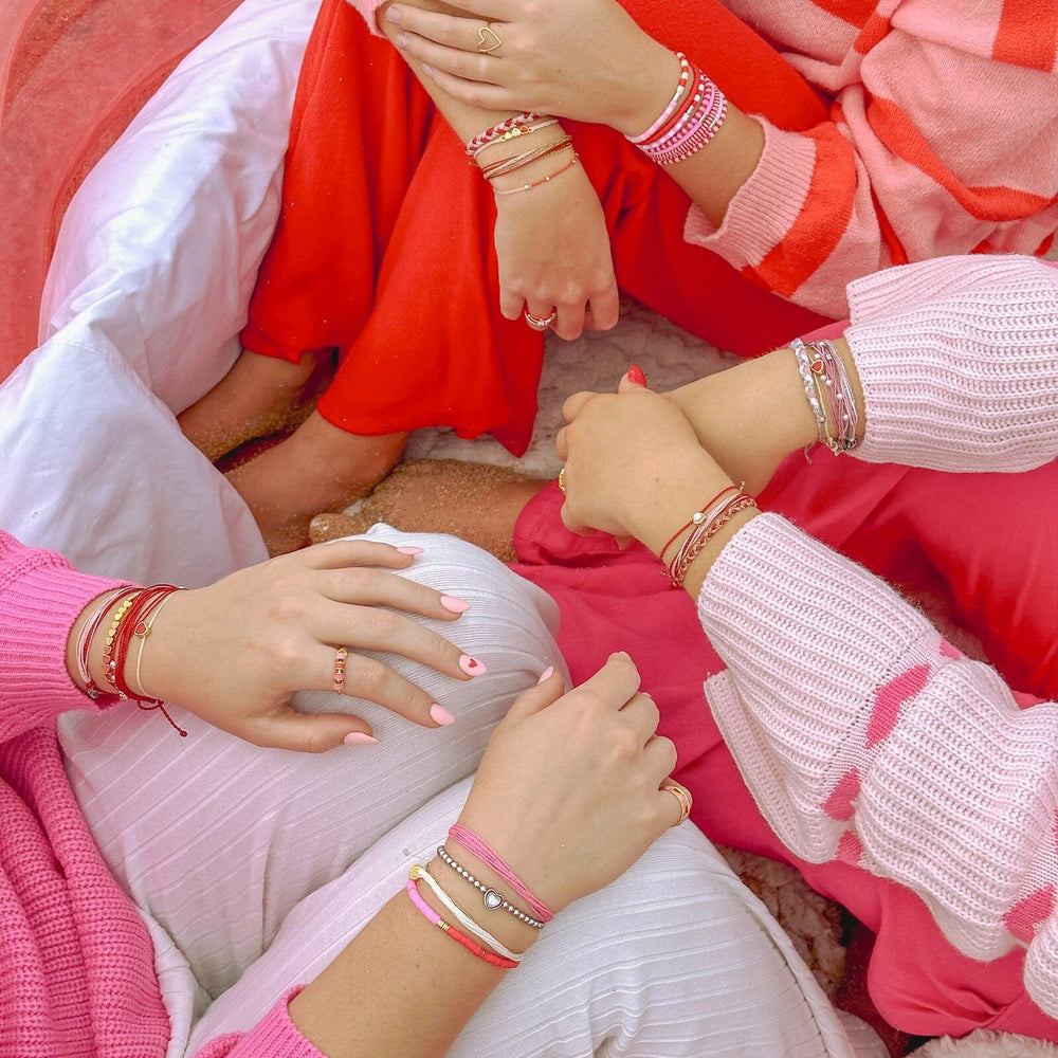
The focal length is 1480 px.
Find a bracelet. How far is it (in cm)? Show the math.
Position in the image: (88, 641)
Endpoints: (86, 693), (106, 593)
Apparent size = sqrt((106 - 86)**2 + (693 - 593)**2) = 102 px
True size ~ 5.3 cm
Depth = focal length * true size / apparent size = 1480 * 5.3 / 102 = 76.9 cm
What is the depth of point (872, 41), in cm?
89.5
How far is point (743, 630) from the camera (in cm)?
76.0
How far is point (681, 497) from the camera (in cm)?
78.9
